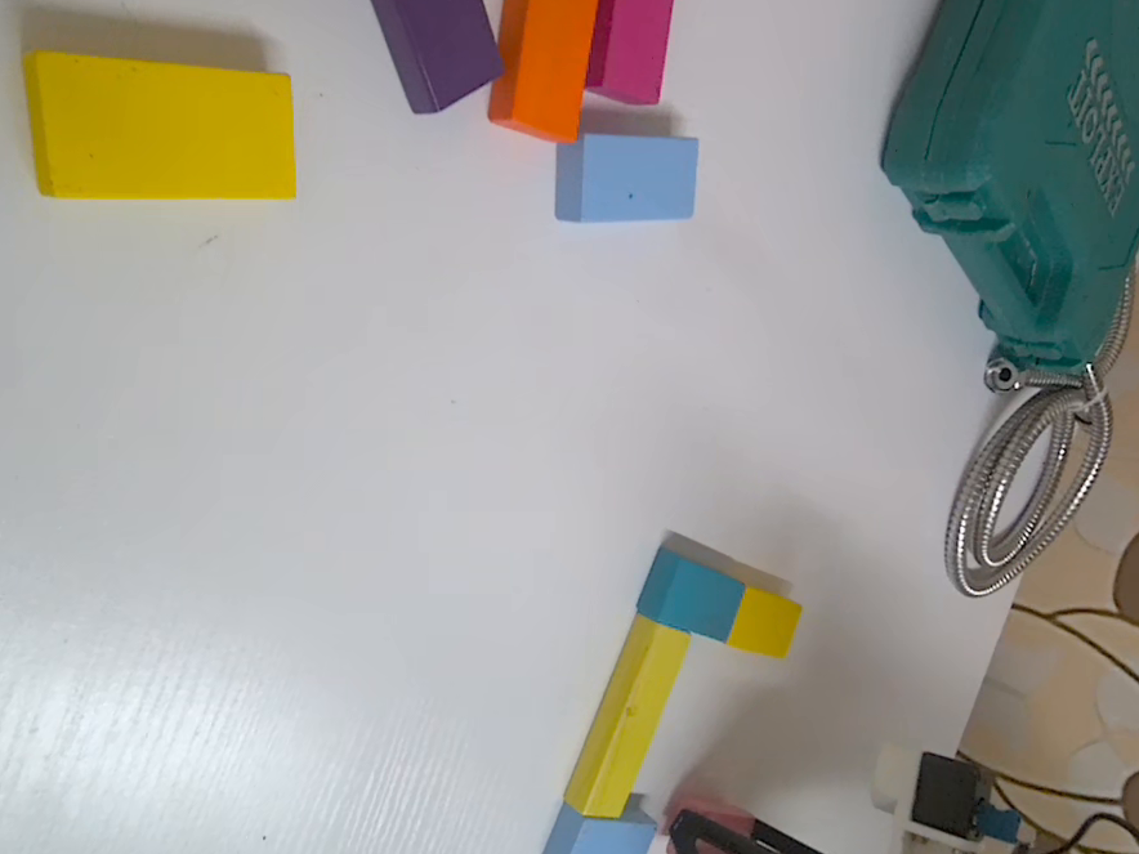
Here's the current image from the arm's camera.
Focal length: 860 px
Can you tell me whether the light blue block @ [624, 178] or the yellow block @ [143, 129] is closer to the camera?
The yellow block
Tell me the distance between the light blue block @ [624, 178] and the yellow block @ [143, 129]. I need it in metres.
0.161 metres
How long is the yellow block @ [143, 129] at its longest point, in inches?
2.4 inches
